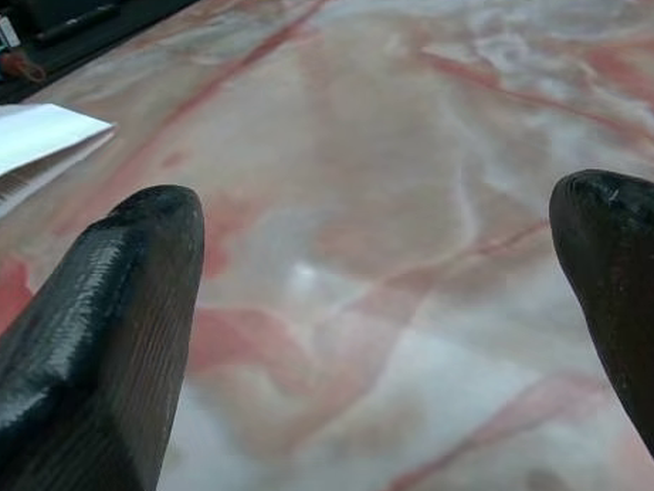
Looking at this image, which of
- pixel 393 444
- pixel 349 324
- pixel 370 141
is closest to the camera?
pixel 393 444

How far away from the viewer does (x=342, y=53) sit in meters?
0.33

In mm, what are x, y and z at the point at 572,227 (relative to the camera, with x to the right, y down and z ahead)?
(41, -3, 95)

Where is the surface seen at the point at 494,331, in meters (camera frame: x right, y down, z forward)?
(0.044, 0.023, 0.153)

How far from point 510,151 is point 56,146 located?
8.80 inches

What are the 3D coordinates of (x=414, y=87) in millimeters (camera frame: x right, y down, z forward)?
(42, -77, 278)

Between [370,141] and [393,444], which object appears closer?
[393,444]

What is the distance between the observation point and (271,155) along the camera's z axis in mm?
254

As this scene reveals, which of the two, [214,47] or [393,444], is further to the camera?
[214,47]

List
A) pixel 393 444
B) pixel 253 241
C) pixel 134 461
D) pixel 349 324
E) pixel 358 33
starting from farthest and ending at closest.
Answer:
pixel 358 33 > pixel 253 241 > pixel 349 324 > pixel 393 444 > pixel 134 461

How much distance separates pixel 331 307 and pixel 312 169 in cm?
8.1

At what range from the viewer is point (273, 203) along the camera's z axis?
0.731 feet

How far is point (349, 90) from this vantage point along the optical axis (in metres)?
0.29

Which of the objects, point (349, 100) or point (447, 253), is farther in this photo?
point (349, 100)

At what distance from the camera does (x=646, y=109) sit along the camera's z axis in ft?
0.73

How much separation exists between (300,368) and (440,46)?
221mm

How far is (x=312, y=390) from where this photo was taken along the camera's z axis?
14.9 cm

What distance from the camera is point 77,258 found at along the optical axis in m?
0.07

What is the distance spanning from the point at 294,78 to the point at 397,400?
0.732 ft

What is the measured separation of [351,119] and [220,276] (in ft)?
0.36

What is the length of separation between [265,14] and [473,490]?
39.1cm

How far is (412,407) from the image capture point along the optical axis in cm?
14.0

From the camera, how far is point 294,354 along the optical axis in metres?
0.16
